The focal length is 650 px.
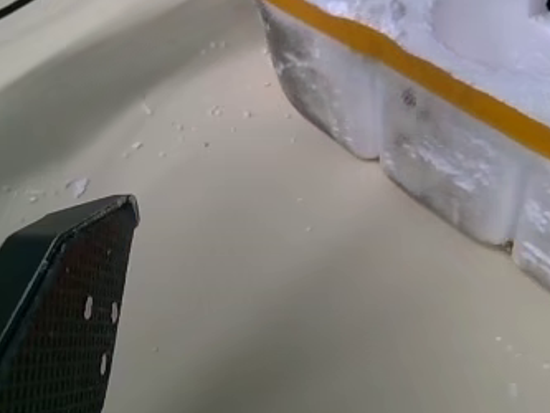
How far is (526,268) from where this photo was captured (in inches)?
11.53

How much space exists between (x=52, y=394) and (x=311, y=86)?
0.287 meters

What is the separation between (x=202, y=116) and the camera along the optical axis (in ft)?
1.293

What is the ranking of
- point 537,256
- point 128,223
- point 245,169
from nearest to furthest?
1. point 128,223
2. point 537,256
3. point 245,169

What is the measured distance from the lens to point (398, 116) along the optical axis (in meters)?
0.291

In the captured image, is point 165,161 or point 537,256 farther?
point 165,161

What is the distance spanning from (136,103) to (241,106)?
0.225 ft

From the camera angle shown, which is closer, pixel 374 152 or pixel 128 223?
pixel 128 223

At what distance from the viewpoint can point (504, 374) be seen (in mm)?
281

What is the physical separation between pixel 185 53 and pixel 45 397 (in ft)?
1.258

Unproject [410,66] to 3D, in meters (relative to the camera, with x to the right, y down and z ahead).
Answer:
(0.055, -0.056, 0.261)

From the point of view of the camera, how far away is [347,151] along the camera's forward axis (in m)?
0.357

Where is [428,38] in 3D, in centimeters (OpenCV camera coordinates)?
(6.2, -6.7, 25.9)

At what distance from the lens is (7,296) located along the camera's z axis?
6.8cm

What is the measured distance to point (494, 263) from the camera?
12.16 inches

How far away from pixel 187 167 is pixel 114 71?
0.105 m

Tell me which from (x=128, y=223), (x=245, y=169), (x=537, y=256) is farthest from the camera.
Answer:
(x=245, y=169)

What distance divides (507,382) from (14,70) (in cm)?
36.1

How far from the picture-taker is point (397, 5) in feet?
0.915

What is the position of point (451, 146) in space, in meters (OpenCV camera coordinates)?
(0.074, -0.026, 0.274)

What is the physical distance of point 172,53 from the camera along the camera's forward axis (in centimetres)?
43.2

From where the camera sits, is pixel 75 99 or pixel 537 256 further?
pixel 75 99

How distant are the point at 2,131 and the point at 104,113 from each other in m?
0.065
